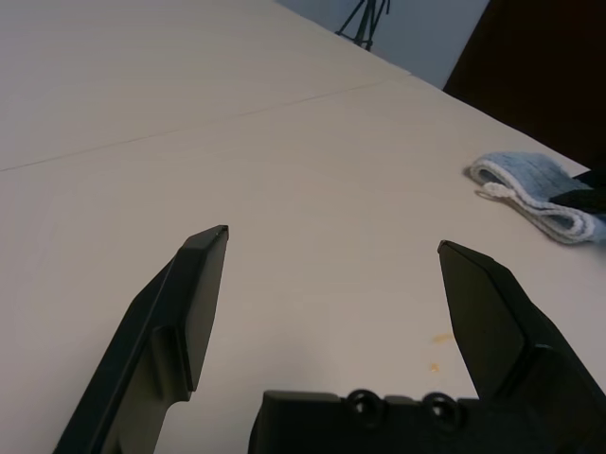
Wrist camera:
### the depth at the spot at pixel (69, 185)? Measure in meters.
0.286 metres

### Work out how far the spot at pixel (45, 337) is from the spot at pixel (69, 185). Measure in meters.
0.133 metres

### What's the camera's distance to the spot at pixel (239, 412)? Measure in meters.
0.203 metres

